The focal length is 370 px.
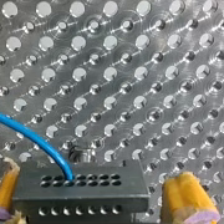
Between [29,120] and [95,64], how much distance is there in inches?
2.29

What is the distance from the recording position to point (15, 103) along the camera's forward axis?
0.803 ft

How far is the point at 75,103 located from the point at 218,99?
0.094 m

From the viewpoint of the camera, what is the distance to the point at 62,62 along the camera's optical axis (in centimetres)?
23.6

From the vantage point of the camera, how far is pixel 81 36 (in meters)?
0.230

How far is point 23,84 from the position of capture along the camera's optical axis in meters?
0.238

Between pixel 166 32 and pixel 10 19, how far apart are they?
0.094 metres

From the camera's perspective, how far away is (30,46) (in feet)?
0.754

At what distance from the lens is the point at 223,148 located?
10.48 inches

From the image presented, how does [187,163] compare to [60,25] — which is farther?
[187,163]

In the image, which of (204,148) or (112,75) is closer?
(112,75)

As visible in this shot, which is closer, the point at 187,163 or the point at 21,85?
the point at 21,85

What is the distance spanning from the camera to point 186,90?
9.79 inches

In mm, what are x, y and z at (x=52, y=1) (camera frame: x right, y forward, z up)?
(-35, 221, 64)

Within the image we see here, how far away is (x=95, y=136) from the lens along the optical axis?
25.5 centimetres

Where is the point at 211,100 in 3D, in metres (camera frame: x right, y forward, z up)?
(0.065, 0.251, 0.008)

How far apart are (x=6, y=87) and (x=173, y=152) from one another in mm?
121

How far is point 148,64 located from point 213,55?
0.041 meters

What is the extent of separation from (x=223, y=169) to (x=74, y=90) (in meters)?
0.122

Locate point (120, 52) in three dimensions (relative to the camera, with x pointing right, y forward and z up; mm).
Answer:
(5, 235, 37)

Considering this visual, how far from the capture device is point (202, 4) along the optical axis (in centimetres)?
22.9
